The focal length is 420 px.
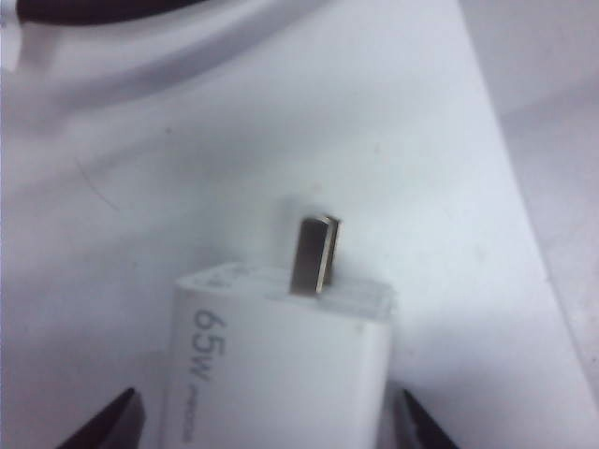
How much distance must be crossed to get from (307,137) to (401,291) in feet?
0.144

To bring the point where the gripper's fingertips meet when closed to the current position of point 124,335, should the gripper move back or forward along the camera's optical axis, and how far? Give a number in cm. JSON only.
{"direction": "forward", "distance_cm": 2.7}

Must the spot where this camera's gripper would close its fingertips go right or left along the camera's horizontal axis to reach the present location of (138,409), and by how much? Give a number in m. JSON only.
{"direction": "left", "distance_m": 0.029}

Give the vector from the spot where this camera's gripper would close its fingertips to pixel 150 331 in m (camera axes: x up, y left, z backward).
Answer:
(0.008, 0.035, -0.024)

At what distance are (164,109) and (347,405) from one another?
0.284 feet

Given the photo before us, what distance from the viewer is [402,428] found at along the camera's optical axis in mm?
94

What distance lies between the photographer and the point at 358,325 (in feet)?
0.244

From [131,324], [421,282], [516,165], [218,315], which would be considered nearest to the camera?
[218,315]

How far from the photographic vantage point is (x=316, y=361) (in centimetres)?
7.6

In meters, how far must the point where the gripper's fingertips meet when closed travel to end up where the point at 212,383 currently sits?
0.019

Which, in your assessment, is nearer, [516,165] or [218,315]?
[218,315]

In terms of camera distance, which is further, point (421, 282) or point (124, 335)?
point (124, 335)

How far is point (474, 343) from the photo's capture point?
0.322 feet

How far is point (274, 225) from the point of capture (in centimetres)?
10.8

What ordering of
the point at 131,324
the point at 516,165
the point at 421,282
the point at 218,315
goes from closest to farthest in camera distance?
the point at 218,315 → the point at 421,282 → the point at 131,324 → the point at 516,165

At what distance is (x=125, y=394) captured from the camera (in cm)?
9.0

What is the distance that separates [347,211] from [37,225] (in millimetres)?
93

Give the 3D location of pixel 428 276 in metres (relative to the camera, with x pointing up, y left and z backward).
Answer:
(-0.012, -0.028, -0.100)

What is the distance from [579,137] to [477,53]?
43mm

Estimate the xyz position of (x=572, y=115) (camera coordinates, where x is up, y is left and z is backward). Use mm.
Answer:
(36, -85, -138)

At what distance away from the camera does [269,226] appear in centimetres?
10.9

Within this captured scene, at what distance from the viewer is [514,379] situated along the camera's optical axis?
0.317 ft

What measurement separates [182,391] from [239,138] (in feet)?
0.200

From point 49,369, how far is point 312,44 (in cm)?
12.1

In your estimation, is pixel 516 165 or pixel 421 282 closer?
pixel 421 282

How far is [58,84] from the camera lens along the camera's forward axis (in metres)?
0.122

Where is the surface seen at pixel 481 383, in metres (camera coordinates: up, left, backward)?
(-0.037, -0.040, -0.098)
